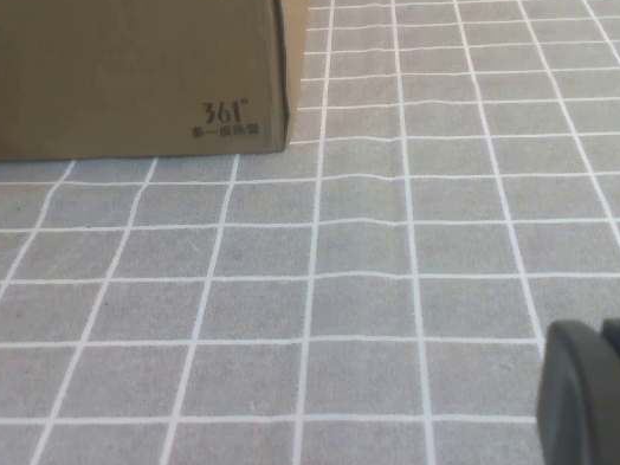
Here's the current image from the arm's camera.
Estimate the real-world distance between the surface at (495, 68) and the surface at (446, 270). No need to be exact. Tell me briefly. Best guess: 20 centimeters.
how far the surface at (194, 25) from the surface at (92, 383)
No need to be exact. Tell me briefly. Around 18 centimeters.
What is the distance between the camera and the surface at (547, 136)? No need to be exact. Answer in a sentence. I'd estimate 41 centimeters.
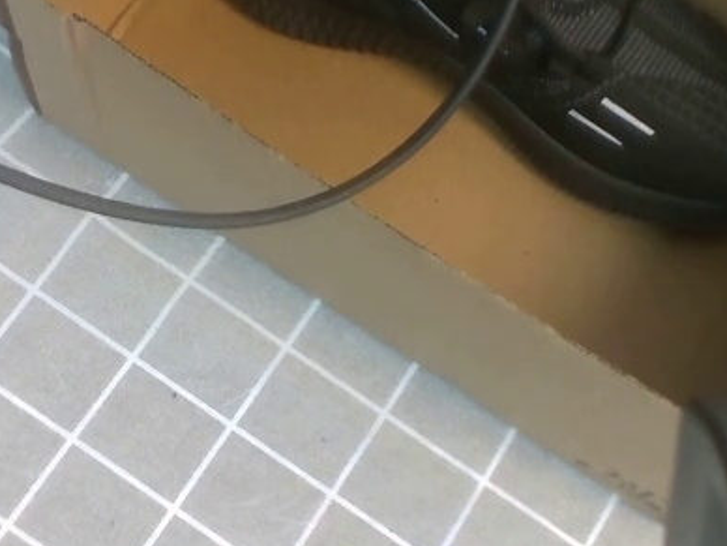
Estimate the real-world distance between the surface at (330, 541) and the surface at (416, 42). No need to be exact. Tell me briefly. Best guess: 21 centimeters.
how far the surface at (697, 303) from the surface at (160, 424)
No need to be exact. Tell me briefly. Around 23 centimeters.
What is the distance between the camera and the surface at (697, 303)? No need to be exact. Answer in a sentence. I'd estimate 48 centimeters.
